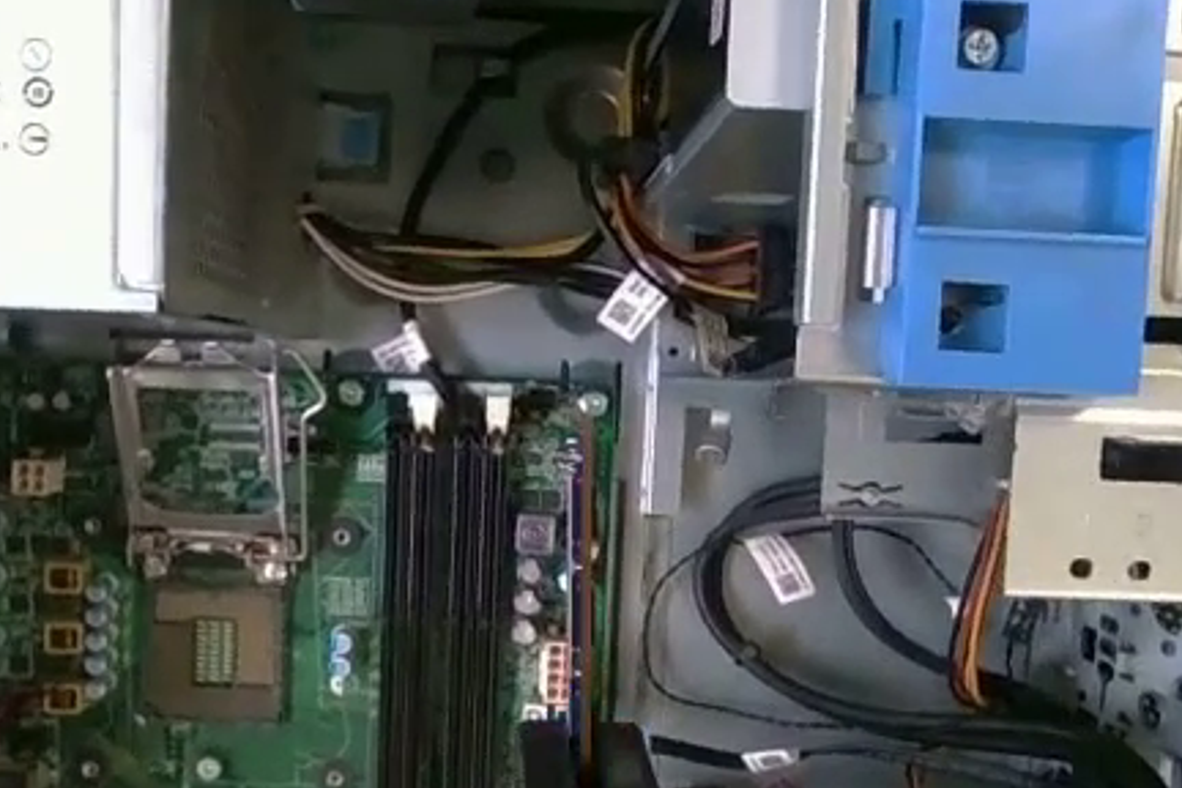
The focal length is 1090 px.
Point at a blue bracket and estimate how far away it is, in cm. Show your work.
Location: (1024, 119)
Endpoints: (870, 115), (1156, 135)
Span in pixels = √((1156 − 870)² + (135 − 115)²) = 287 px
Real span ≈ 4.4 cm
Distance = focal length × real span / span in pixels = 1090 × 4.4 / 287 = 16.7 cm
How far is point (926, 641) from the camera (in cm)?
34.1
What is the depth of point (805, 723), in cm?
33.8
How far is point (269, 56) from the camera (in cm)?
25.1
